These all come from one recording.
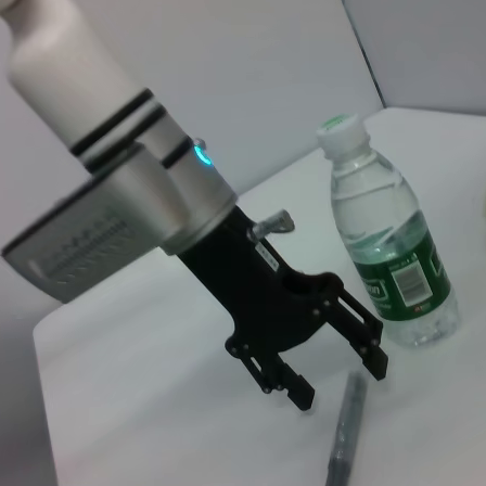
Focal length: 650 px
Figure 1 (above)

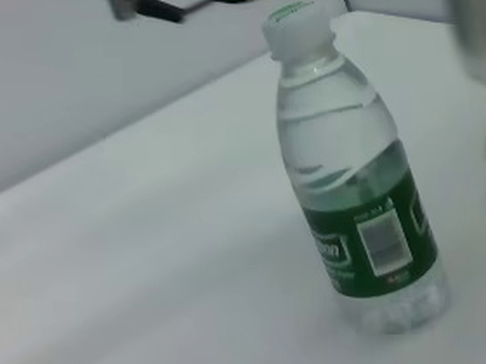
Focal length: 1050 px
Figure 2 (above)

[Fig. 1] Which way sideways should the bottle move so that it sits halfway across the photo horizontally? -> Left
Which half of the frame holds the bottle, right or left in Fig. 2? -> Right
